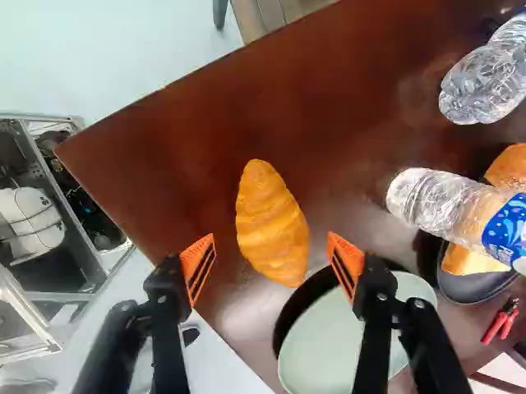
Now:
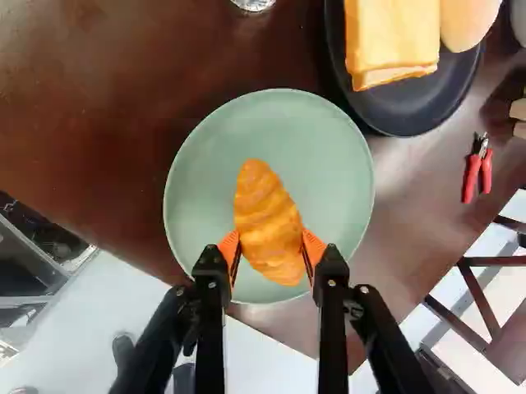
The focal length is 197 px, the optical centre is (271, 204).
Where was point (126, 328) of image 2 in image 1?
hidden
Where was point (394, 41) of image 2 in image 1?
[486, 261]
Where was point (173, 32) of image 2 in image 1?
[344, 225]
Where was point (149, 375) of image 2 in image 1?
on the gripper
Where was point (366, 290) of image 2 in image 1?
on the gripper
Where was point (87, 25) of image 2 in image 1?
hidden
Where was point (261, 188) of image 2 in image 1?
moved
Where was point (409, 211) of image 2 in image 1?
hidden
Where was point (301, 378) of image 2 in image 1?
out of view
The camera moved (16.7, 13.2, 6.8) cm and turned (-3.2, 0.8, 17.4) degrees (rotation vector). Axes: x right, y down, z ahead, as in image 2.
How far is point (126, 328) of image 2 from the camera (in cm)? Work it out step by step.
Match in image 1: hidden, so can't triangulate
Depth by eye: about 102.2 cm
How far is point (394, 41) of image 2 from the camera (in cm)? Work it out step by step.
Match in image 1: (486, 261)
Lens distortion: too large to triangulate
Depth by eye: about 18.7 cm
